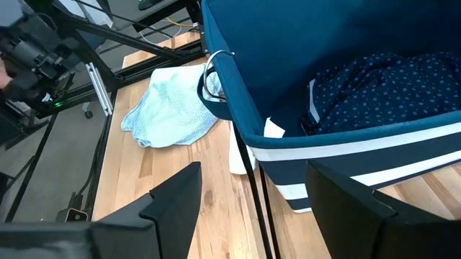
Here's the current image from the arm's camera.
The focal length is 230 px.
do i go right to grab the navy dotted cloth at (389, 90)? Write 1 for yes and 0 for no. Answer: 1
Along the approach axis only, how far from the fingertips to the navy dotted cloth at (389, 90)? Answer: Approximately 0.249 m.
